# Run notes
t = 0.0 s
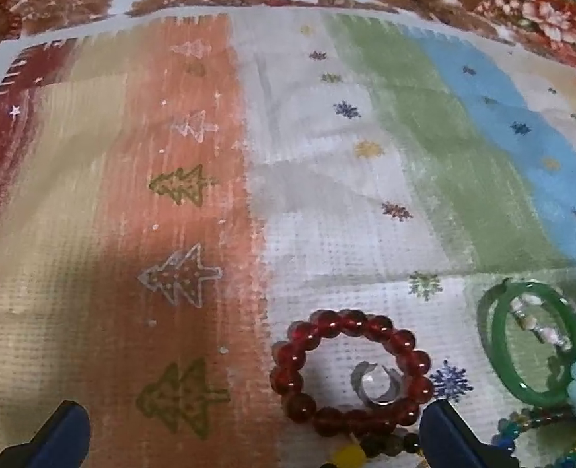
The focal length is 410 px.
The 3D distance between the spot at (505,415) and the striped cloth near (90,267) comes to 0.24 m.
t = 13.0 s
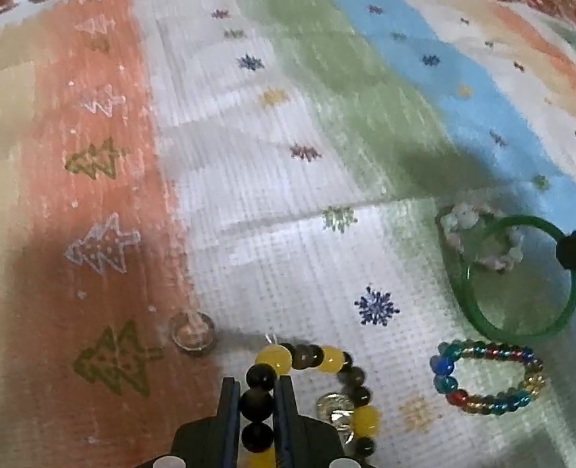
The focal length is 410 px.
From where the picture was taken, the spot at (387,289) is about 0.22 m away.
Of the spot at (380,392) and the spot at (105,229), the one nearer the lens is the spot at (380,392).
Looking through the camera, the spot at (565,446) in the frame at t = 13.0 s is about 0.18 m away.
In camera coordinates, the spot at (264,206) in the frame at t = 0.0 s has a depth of 0.25 m.
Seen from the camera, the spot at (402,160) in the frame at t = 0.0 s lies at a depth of 0.29 m.
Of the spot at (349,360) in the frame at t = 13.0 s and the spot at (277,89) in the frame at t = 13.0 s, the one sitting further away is the spot at (277,89) in the frame at t = 13.0 s.
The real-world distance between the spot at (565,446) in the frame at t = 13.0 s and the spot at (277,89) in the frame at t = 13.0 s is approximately 0.32 m.
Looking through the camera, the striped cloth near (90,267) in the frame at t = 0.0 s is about 0.21 m away.
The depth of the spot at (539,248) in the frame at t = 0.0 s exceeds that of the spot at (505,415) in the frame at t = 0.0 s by 0.08 m.
